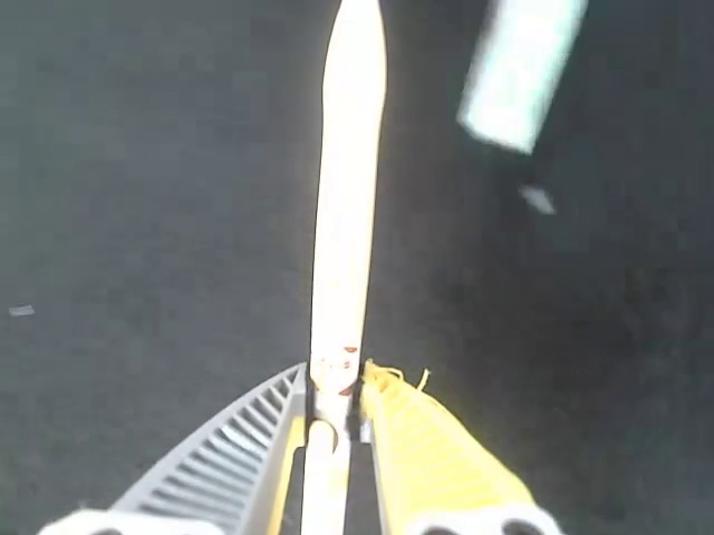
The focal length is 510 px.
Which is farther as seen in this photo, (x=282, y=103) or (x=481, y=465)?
(x=282, y=103)

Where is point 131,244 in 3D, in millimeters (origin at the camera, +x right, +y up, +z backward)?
(-78, 6, -186)

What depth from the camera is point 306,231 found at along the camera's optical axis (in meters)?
0.182

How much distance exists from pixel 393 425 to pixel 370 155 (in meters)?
0.060

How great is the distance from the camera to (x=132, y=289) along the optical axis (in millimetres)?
192

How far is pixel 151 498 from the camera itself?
86 mm

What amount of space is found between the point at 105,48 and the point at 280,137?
62mm

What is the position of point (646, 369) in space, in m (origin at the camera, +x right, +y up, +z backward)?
(0.115, -0.041, -0.194)

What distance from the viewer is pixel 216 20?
16.1 centimetres

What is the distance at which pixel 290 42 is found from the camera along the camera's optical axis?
162 mm

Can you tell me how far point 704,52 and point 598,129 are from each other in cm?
3.8

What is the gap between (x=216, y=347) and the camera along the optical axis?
198 millimetres

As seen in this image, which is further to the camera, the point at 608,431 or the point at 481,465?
the point at 608,431

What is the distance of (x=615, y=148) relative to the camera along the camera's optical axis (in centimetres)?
16.9

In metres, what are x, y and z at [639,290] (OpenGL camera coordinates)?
(0.107, -0.010, -0.184)

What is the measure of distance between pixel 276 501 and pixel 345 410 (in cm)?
3.4

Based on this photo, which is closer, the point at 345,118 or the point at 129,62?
the point at 345,118

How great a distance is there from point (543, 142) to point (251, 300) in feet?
0.385

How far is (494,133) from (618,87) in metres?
0.040

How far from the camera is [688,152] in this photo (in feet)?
0.552

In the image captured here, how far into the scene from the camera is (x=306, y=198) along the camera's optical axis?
0.178m
